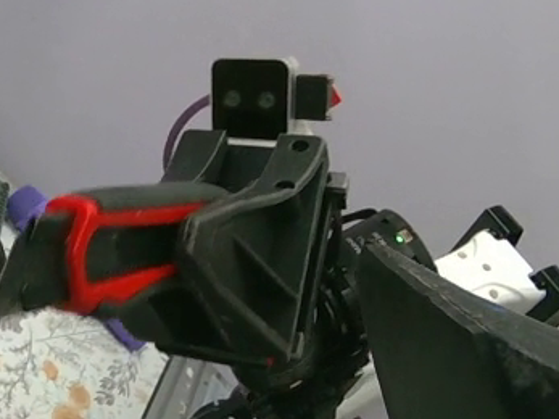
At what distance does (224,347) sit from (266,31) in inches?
22.25

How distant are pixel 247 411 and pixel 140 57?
17.46 inches

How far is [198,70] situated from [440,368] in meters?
0.695

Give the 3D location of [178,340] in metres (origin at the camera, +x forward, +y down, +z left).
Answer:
(0.245, 0.051, 0.040)

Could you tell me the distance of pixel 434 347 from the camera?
4.23 inches

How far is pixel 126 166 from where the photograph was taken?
2.604 feet

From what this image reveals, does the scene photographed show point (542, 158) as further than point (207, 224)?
Yes

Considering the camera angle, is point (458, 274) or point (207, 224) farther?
point (458, 274)

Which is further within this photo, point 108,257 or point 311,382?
point 311,382

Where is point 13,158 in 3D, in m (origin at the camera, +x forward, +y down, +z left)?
(0.795, -0.067, 0.351)

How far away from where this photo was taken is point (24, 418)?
1.735 ft

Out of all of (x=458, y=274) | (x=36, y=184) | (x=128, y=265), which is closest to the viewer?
(x=128, y=265)

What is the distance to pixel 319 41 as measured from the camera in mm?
744

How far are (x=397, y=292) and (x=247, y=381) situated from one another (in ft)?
0.779

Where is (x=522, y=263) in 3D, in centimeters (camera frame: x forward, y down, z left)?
(50.4, 4.0, -18.0)

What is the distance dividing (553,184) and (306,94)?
0.541 meters

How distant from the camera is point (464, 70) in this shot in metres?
0.743

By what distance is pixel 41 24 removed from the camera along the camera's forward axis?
2.477ft

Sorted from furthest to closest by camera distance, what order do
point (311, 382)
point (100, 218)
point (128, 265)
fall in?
point (311, 382) → point (128, 265) → point (100, 218)

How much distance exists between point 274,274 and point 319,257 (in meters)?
0.043

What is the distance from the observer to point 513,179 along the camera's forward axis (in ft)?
2.531

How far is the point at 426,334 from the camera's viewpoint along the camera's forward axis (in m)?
0.111

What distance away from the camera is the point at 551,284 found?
0.495 meters
